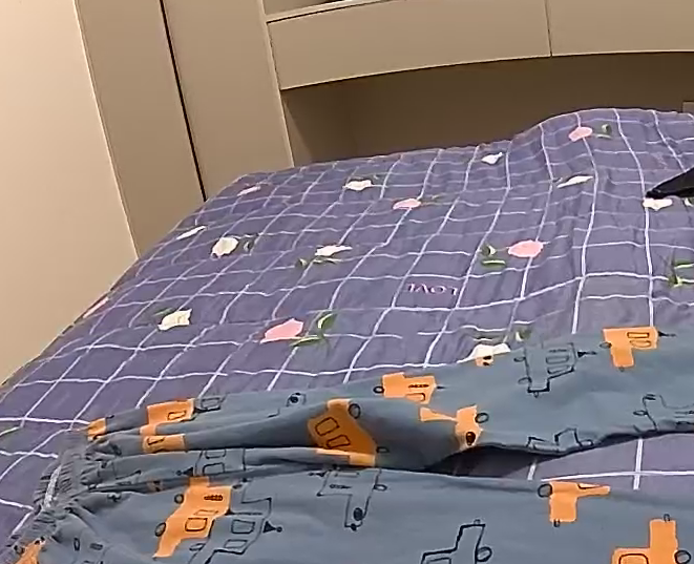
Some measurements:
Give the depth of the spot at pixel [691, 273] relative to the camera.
29.2 inches
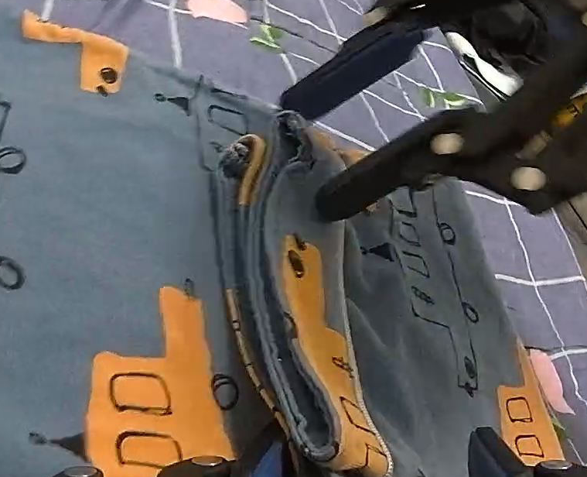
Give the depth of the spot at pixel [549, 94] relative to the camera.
5.9 inches
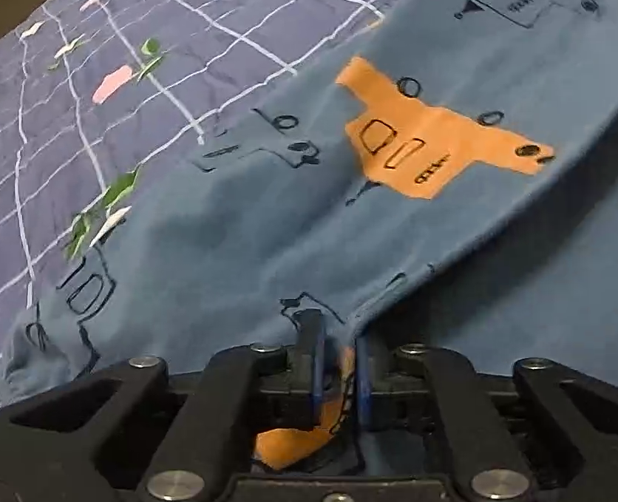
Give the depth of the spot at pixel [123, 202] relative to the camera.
11.6 inches
